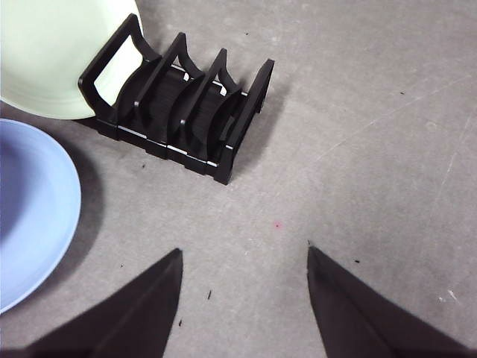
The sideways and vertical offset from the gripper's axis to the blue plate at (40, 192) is 20.4 centimetres left and 6.3 centimetres down.
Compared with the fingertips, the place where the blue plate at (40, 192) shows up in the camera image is higher.
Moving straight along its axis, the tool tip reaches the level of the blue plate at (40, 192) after 20.6 centimetres.
